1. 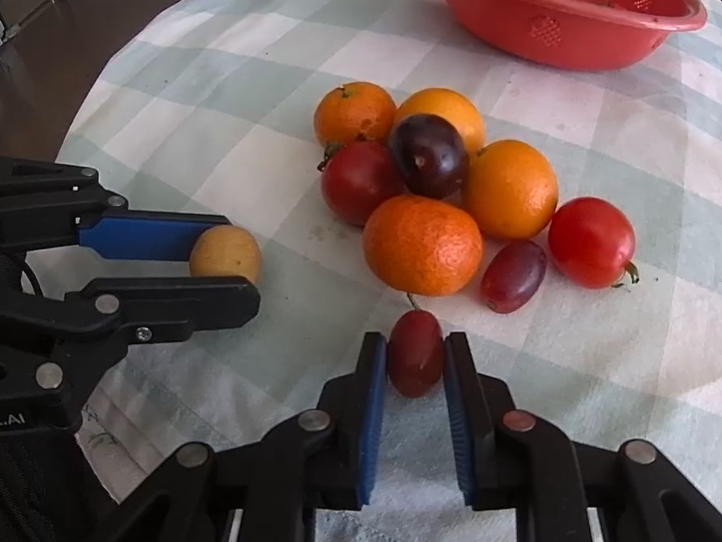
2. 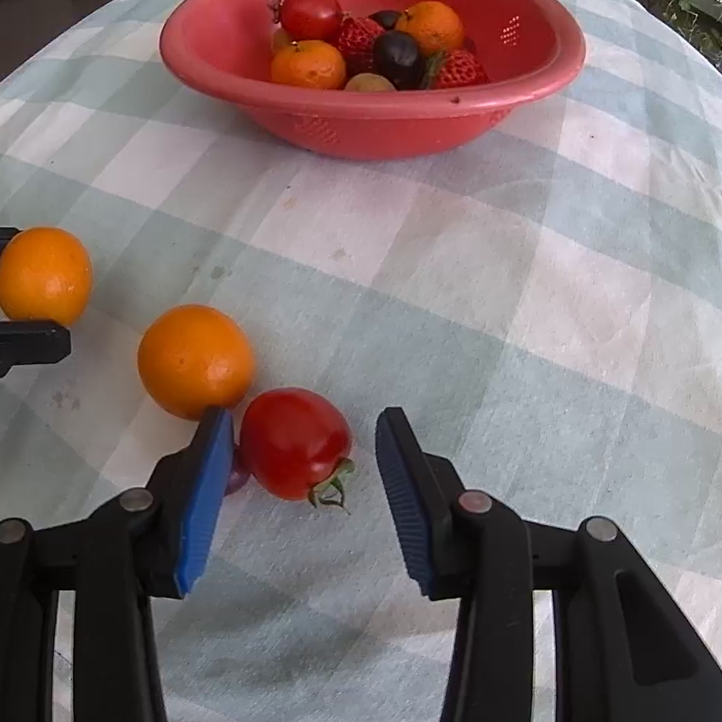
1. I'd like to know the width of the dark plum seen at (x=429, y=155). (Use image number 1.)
It's about 0.9 inches across.
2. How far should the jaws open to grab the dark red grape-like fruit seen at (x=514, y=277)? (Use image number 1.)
I'd estimate 0.7 inches.
